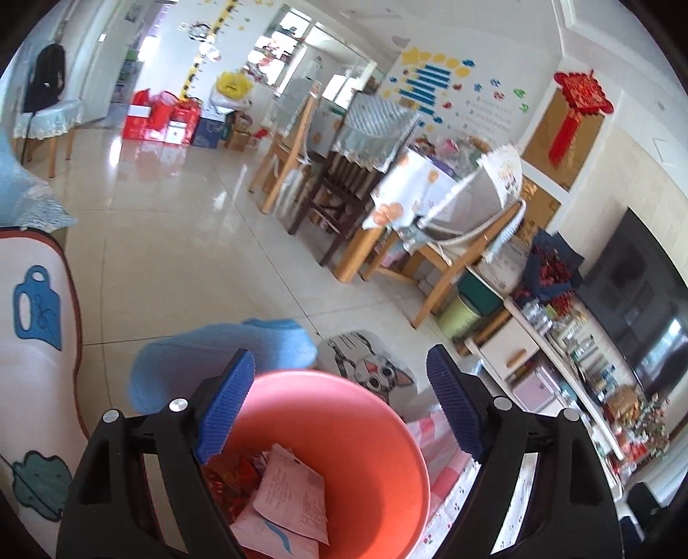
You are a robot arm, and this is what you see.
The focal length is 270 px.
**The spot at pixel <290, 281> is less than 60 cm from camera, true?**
No.

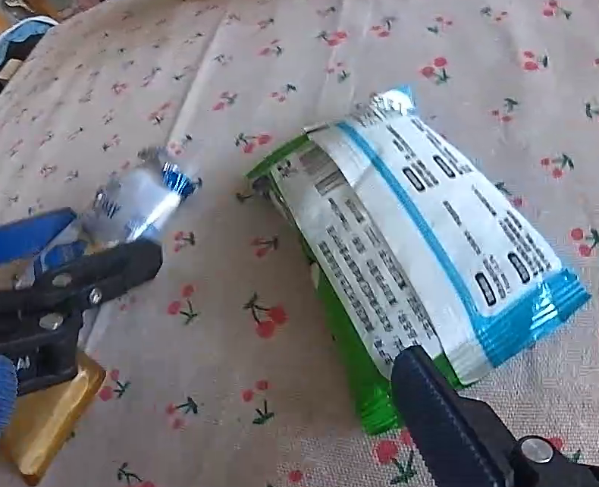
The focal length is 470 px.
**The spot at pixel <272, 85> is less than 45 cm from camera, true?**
Yes.

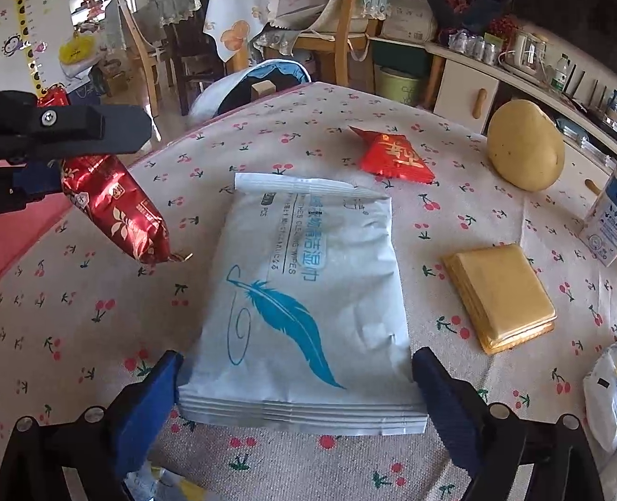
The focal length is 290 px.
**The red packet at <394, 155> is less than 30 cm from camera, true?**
Yes.

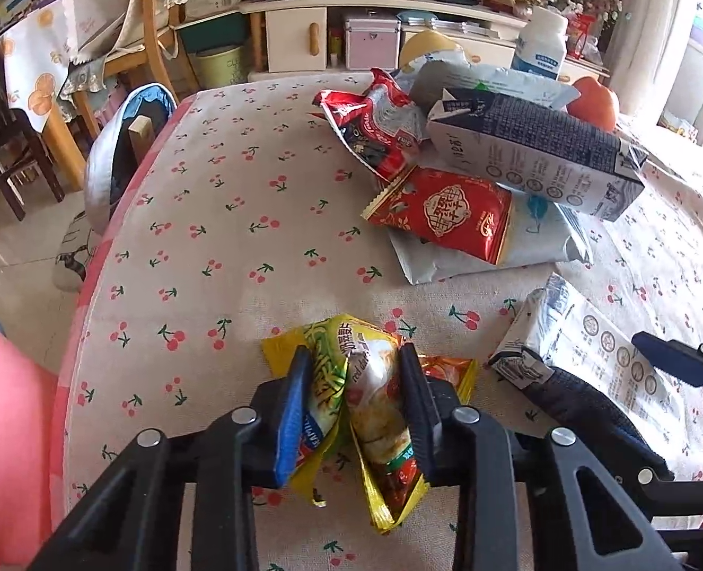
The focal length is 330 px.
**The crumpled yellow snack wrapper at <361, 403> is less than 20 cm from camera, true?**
Yes.

